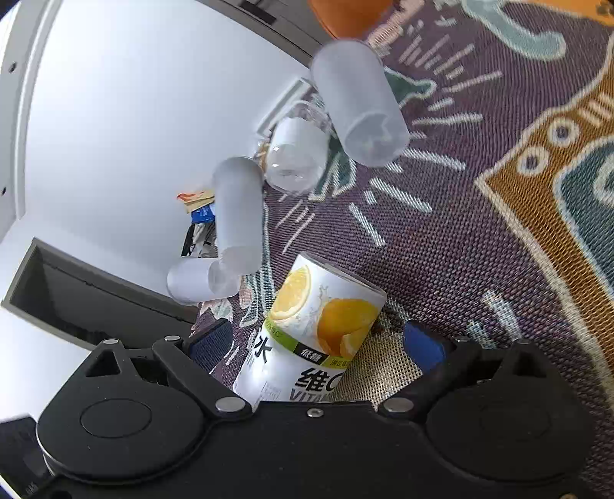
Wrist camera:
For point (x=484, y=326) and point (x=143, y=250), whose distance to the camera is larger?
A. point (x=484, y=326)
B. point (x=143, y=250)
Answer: B.
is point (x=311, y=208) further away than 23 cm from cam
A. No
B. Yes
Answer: B.
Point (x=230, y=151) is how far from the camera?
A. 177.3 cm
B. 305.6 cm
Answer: A.
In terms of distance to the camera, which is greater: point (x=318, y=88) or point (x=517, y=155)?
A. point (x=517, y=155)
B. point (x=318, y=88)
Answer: B.
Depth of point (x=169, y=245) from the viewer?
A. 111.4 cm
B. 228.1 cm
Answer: B.
